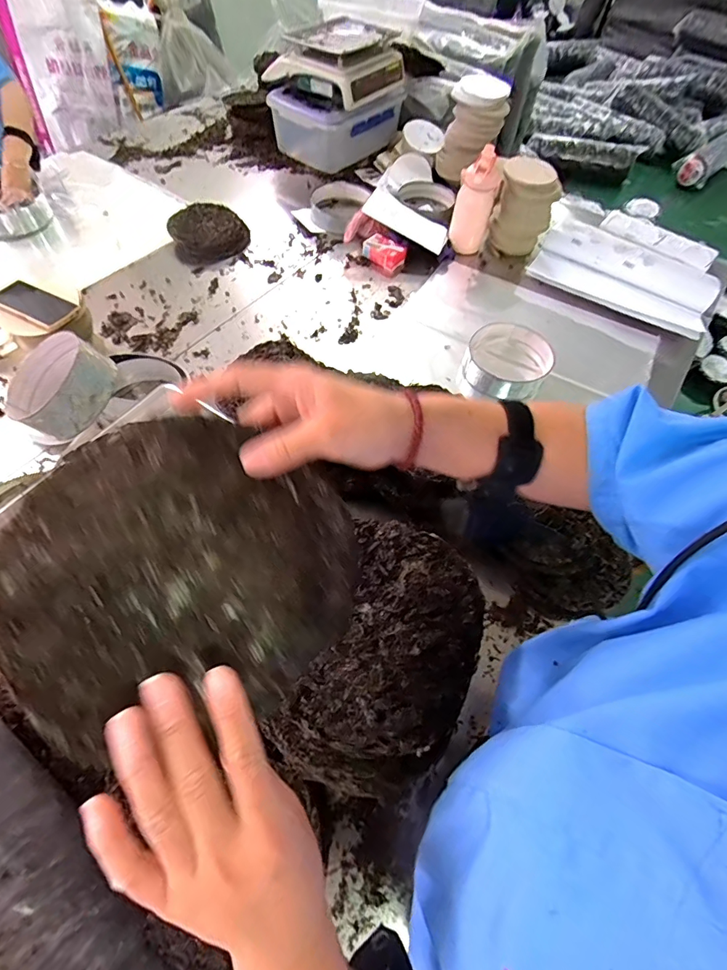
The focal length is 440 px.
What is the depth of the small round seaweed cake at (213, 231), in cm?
121.1
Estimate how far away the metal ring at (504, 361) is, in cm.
104.3
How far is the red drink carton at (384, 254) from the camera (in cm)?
122.4
